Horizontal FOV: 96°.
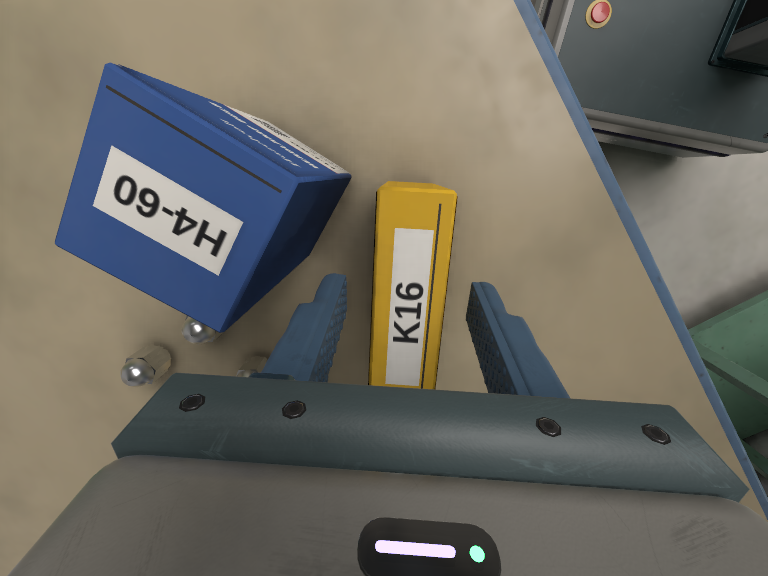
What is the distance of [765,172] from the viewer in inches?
38.33

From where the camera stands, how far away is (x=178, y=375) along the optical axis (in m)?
0.077

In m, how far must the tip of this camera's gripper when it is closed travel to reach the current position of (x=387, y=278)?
0.026

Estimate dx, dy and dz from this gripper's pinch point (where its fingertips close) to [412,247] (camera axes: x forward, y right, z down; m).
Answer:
(-0.028, 0.000, -0.020)

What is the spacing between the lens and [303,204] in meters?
0.125

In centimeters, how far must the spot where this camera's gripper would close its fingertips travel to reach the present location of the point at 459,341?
10.0

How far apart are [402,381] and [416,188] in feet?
0.273

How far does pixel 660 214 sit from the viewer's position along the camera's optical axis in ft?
3.353

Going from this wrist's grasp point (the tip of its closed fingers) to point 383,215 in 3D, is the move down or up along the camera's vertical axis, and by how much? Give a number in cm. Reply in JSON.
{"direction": "up", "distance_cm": 3.2}

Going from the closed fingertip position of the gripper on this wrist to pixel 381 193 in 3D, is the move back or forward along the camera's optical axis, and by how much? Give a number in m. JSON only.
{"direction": "back", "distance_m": 0.033}

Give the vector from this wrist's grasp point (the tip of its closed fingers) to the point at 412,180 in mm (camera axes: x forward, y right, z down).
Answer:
(51, 7, -70)

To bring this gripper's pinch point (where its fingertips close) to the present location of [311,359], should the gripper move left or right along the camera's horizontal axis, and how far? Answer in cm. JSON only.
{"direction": "left", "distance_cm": 3.3}

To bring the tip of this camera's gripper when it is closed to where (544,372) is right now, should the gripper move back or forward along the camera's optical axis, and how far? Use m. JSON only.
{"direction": "back", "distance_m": 0.062}

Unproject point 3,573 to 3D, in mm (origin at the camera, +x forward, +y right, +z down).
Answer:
(353, -388, 291)

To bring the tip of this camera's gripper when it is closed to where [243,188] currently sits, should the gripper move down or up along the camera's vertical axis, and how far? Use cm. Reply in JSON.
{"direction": "up", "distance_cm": 3.4}

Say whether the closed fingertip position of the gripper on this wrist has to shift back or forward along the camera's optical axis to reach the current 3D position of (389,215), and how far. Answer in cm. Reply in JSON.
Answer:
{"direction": "back", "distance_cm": 3.1}

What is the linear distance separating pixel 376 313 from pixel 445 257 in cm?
3.7

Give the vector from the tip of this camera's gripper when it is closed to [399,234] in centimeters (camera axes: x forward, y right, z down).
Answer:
(-2.9, -0.5, -2.5)

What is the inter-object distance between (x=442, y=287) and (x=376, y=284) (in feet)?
0.088

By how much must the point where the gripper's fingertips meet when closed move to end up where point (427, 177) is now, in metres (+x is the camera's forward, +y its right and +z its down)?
(0.050, 0.016, -0.072)
